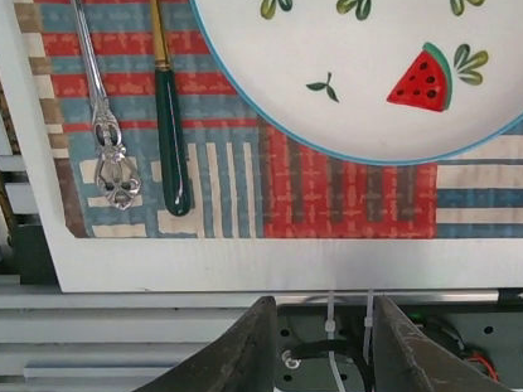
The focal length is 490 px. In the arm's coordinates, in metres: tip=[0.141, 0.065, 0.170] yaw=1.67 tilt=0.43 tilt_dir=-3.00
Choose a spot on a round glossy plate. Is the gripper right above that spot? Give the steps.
Round glossy plate: pixel (386, 53)
Where the gripper would land: (330, 163)
Offset right in the picture ≈ 0.030 m
Offset up in the picture ≈ 0.062 m
Picture right, in the arm's axes = (cos(yaw), sin(yaw)) = (cos(1.67), sin(1.67)) = (-0.099, 0.995)
Picture up, in the arm's axes = (-sin(yaw), cos(yaw)) = (-0.995, -0.099)
Move = offset right * picture right + offset up * picture up = 0.030 * (-0.099, 0.995) + 0.062 * (-0.995, -0.099) = (-0.065, 0.024) m
Target = tip + move = (0.141, 0.065) + (-0.065, 0.024) = (0.076, 0.089) m
Length of the move = sqrt((-0.065)^2 + 0.024^2) = 0.069 m
Lined up (within 0.02 m)? 0.069 >= 0.02, so no
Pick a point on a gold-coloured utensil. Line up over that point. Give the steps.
Gold-coloured utensil: pixel (177, 185)
Where the gripper would land: (330, 163)
Offset right in the picture ≈ -0.089 m
Offset up in the picture ≈ -0.009 m
Picture right, in the arm's axes = (cos(yaw), sin(yaw)) = (cos(1.67), sin(1.67)) = (-0.099, 0.995)
Picture up, in the arm's axes = (-sin(yaw), cos(yaw)) = (-0.995, -0.099)
Move = offset right * picture right + offset up * picture up = -0.089 * (-0.099, 0.995) + (-0.009) * (-0.995, -0.099) = (0.018, -0.088) m
Target = tip + move = (0.141, 0.065) + (0.018, -0.088) = (0.159, -0.023) m
Length of the move = sqrt(0.018^2 + (-0.088)^2) = 0.090 m
Lined up already (within 0.02 m)? 0.090 >= 0.02, so no
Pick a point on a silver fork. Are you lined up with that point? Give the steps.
Silver fork: pixel (117, 182)
Where the gripper would land: (330, 163)
Offset right in the picture ≈ -0.126 m
Offset up in the picture ≈ -0.009 m
Picture right, in the arm's axes = (cos(yaw), sin(yaw)) = (cos(1.67), sin(1.67)) = (-0.099, 0.995)
Picture up, in the arm's axes = (-sin(yaw), cos(yaw)) = (-0.995, -0.099)
Move = offset right * picture right + offset up * picture up = -0.126 * (-0.099, 0.995) + (-0.009) * (-0.995, -0.099) = (0.021, -0.124) m
Target = tip + move = (0.141, 0.065) + (0.021, -0.124) = (0.162, -0.059) m
Length of the move = sqrt(0.021^2 + (-0.124)^2) = 0.126 m
Lined up (within 0.02 m)? 0.126 >= 0.02, so no
